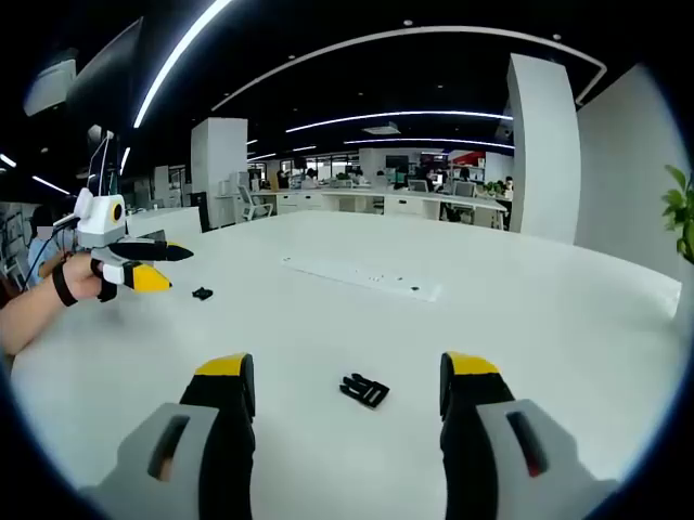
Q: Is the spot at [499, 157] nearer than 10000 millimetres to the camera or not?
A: Yep.
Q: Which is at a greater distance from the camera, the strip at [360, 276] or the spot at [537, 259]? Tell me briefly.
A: The spot at [537, 259] is the more distant one.
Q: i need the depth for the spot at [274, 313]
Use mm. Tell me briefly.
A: 241 millimetres from the camera.
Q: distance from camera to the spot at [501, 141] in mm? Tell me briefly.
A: The camera is 3995 millimetres from the spot at [501, 141].
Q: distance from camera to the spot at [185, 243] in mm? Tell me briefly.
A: Around 557 millimetres.
